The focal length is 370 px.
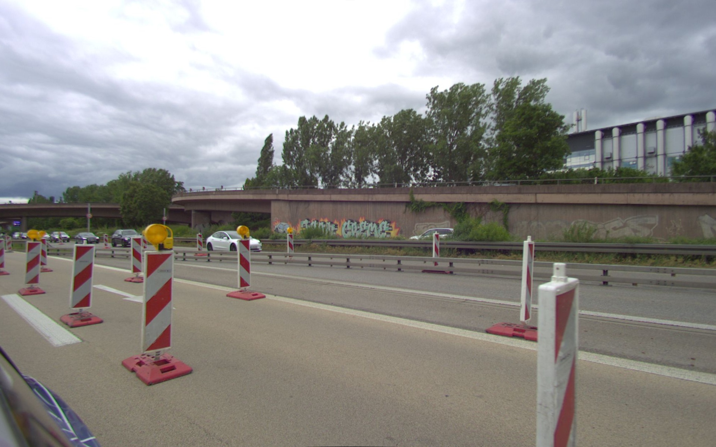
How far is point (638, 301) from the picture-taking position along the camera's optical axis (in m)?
7.24

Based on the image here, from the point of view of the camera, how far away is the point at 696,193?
2020 centimetres

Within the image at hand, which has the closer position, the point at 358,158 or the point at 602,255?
the point at 602,255

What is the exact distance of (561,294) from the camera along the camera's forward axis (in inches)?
319

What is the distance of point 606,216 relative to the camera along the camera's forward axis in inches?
914

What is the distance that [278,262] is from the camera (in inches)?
616

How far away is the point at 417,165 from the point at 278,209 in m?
25.0

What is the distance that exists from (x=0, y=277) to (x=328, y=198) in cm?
2802

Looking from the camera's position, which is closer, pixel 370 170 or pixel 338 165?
pixel 370 170

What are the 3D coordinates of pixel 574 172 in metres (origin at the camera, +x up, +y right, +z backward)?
(5.32, 24.48, -40.92)

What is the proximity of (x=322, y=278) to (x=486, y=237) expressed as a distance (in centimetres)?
803

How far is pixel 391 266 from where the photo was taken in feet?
41.8

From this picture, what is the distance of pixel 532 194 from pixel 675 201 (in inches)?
296

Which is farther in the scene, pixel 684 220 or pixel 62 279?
pixel 684 220

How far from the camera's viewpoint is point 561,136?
39161 millimetres

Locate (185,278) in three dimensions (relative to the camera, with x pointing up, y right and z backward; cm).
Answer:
(-175, -538, -1203)

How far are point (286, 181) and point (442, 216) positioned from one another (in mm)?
41832

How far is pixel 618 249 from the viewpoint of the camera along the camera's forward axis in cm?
1282

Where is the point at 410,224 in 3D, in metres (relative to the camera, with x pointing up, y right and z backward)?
(-0.18, 5.09, -32.69)

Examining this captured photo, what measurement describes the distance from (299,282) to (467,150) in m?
39.3

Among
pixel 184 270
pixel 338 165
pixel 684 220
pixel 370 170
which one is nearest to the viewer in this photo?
pixel 184 270

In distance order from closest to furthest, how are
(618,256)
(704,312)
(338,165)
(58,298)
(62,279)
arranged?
(704,312) < (58,298) < (62,279) < (618,256) < (338,165)

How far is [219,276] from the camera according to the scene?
12298mm
